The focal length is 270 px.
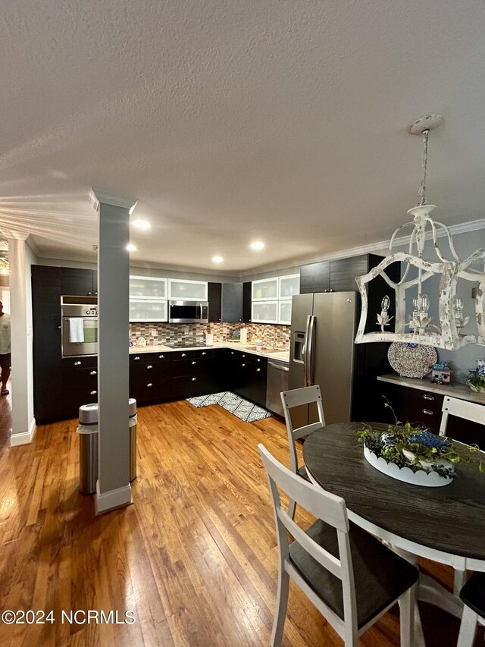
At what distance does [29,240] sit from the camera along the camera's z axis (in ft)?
10.7

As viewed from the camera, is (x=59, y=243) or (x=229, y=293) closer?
(x=59, y=243)

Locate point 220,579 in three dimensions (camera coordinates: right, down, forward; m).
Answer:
(-0.13, 1.51, 1.61)

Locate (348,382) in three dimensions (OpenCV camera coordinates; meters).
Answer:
(1.13, 0.63, 2.91)

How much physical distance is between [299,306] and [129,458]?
252cm

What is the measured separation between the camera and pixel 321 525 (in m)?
1.36

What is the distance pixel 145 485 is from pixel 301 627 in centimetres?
162

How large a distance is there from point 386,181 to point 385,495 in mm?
1811

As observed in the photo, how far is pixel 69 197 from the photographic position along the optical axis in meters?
2.11

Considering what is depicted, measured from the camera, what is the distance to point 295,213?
94.3 inches

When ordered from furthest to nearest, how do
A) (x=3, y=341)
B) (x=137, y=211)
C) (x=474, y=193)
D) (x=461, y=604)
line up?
(x=3, y=341) → (x=137, y=211) → (x=474, y=193) → (x=461, y=604)

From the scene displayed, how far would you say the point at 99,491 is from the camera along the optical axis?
6.96 ft

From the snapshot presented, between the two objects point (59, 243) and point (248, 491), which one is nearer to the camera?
point (248, 491)

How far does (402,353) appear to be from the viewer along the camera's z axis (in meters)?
2.88

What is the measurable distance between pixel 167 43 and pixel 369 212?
199cm

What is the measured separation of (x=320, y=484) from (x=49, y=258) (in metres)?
4.73

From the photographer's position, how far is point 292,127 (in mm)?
1264

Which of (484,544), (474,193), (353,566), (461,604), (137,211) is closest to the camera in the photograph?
(484,544)

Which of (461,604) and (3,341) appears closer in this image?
(461,604)

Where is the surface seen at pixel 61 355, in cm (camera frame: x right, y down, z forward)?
(-253, 44, 381)

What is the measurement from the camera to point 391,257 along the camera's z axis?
4.77 feet

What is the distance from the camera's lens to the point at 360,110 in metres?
1.14

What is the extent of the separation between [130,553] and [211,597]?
616mm
